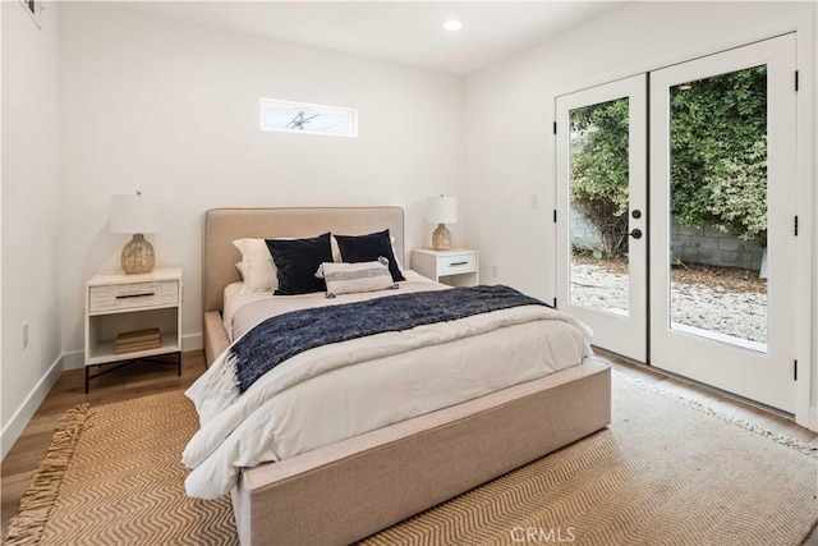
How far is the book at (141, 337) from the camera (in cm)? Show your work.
Edge pixels: (115, 340), (160, 333)
Real size ≈ 31.3 cm
Size in pixels = √((160 - 115)² + (340 - 333)²) = 46 px
Focal length ≈ 430 px
Distance from the camera = focal length · real size / size in pixels = 430 · 31.3 / 46 = 292.6 cm
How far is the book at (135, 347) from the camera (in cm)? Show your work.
Edge pixels: (114, 349), (161, 344)
Real size ≈ 31.8 cm
Size in pixels = √((161 - 114)² + (349 - 344)²) = 47 px
Distance from the camera = focal length · real size / size in pixels = 430 · 31.8 / 47 = 290.9 cm
